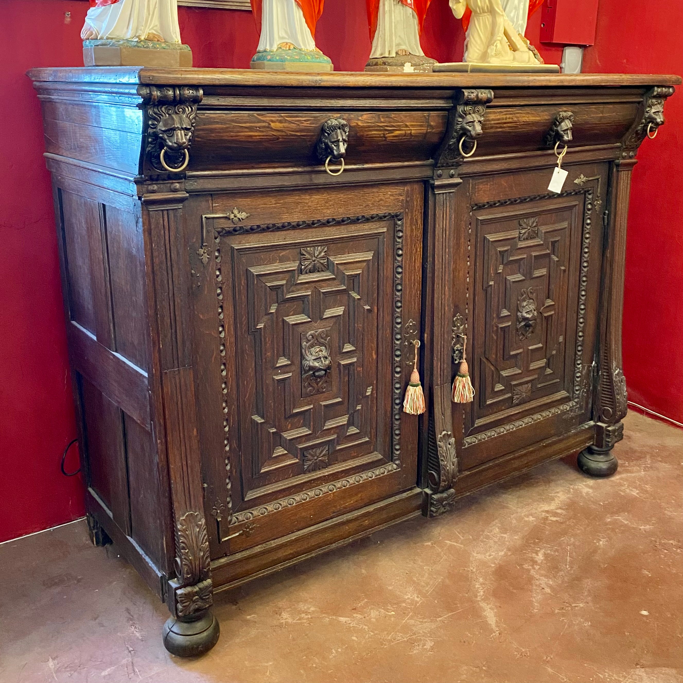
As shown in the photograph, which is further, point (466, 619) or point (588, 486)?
point (588, 486)

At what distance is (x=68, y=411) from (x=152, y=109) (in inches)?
43.2

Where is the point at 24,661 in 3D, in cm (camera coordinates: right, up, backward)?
(-71, -72, -172)

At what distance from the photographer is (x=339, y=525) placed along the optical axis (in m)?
1.93

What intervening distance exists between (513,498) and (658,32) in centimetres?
171

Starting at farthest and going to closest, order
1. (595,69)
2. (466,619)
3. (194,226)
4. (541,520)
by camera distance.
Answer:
(595,69) → (541,520) → (466,619) → (194,226)

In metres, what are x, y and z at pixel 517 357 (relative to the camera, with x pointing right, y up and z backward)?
(0.51, -0.05, -2.21)

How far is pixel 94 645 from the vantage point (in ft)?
5.81

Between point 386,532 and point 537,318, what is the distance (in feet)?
2.48

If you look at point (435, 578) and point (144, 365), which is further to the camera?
point (435, 578)

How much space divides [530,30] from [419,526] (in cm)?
181

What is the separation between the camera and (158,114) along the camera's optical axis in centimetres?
136

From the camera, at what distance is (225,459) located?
172cm

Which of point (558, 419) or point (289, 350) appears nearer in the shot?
point (289, 350)

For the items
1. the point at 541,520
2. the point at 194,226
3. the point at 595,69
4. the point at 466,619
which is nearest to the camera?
the point at 194,226

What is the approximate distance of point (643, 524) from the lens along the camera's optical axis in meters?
2.26

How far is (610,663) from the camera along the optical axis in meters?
1.71

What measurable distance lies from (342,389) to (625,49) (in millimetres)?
1843

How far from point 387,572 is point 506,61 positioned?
56.1 inches

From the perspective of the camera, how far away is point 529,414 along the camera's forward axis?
7.51ft

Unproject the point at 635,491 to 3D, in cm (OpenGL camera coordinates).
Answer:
(94, -48, -244)

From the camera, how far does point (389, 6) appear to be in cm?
205

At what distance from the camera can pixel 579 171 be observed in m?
2.20
